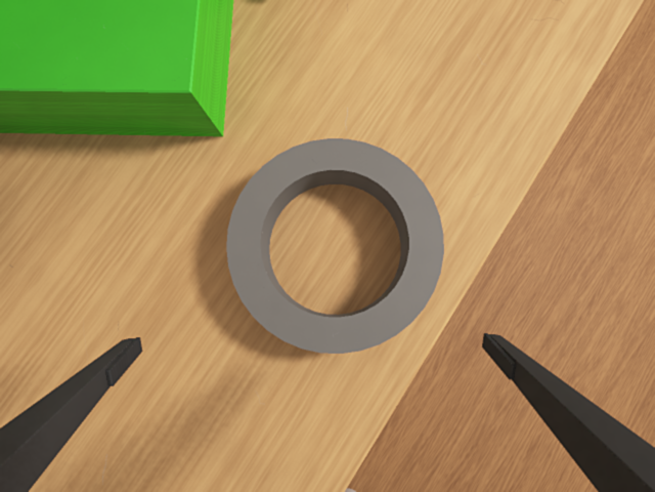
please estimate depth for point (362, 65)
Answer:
Close to 0.215 metres.
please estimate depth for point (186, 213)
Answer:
Close to 0.205 metres.
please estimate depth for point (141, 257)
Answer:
Close to 0.202 metres.
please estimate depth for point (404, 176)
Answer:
Close to 0.179 metres.
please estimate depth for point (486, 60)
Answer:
Close to 0.213 metres.
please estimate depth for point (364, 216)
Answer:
Close to 0.201 metres.
